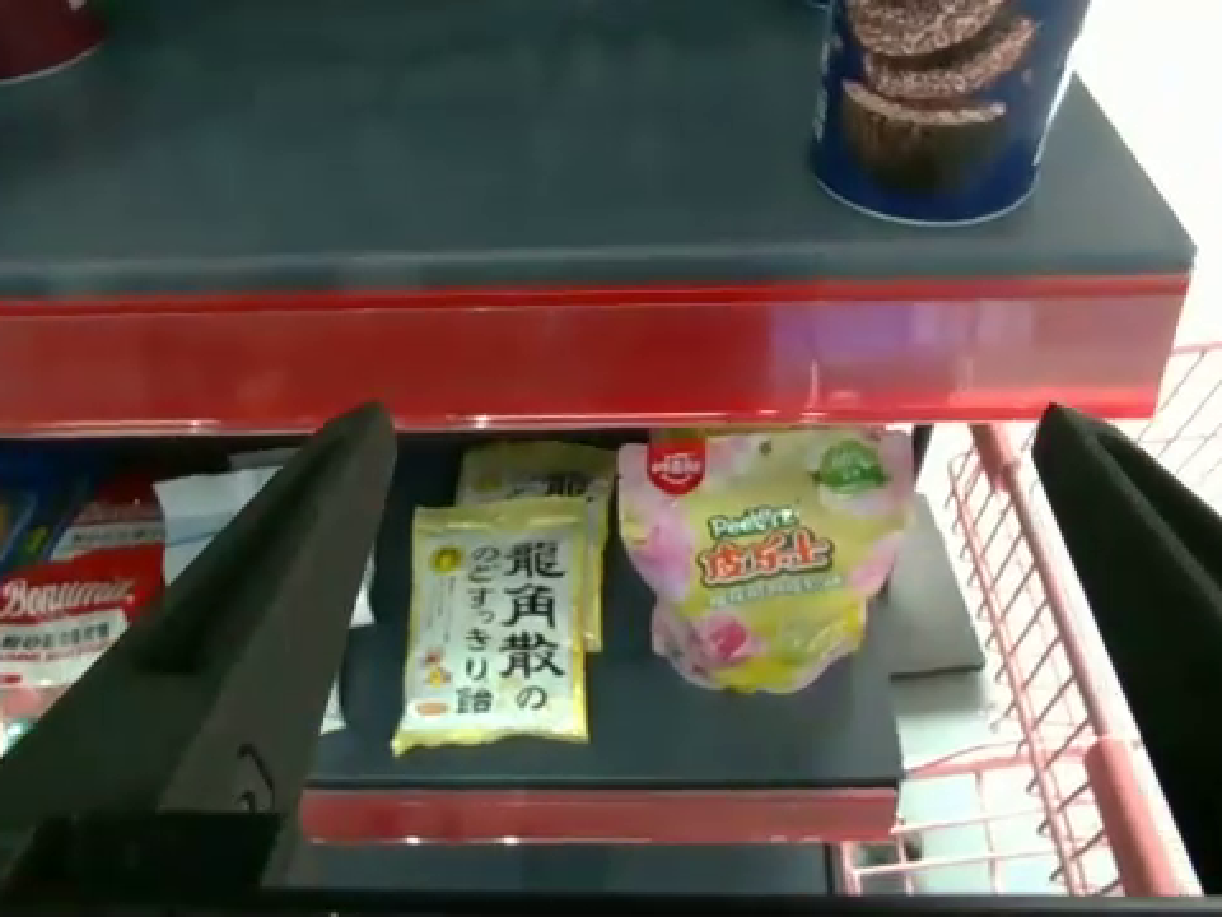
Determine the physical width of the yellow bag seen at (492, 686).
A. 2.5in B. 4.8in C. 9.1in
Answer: B
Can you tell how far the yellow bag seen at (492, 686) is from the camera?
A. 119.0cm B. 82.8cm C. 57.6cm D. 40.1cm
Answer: C
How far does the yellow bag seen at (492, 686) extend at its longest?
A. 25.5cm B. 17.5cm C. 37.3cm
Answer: B
